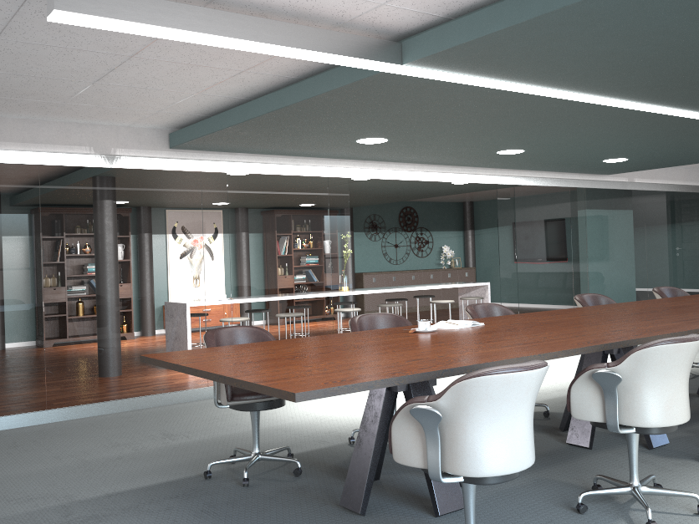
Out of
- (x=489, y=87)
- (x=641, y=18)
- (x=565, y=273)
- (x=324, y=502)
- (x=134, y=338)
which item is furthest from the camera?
(x=565, y=273)

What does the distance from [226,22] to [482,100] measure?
6.31 feet

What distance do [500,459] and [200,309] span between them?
4.11 m

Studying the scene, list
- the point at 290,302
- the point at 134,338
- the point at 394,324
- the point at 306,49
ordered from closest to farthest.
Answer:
the point at 306,49 → the point at 394,324 → the point at 134,338 → the point at 290,302

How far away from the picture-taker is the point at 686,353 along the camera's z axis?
9.68 feet

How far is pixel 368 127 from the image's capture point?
205 inches

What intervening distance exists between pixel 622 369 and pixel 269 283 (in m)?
3.96

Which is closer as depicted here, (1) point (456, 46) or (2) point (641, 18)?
(2) point (641, 18)

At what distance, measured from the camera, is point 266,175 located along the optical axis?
21.3 ft

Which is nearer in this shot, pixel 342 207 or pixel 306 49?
pixel 306 49

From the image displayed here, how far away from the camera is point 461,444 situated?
7.89ft

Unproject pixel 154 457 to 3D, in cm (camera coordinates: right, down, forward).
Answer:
(-114, 114, 434)

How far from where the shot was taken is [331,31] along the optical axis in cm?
329

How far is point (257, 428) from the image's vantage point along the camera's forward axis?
3.92 meters

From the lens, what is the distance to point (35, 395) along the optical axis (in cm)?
537

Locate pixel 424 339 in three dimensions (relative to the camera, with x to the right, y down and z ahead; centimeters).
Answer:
(37, 38, 365)

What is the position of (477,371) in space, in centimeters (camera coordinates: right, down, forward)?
(41, 35, 236)

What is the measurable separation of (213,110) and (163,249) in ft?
4.32

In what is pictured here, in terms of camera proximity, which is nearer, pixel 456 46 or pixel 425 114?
pixel 456 46

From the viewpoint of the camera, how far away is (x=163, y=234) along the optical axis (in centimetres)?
595

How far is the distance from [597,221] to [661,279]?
1581mm

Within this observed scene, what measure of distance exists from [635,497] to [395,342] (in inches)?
48.8

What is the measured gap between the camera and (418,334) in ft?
12.8
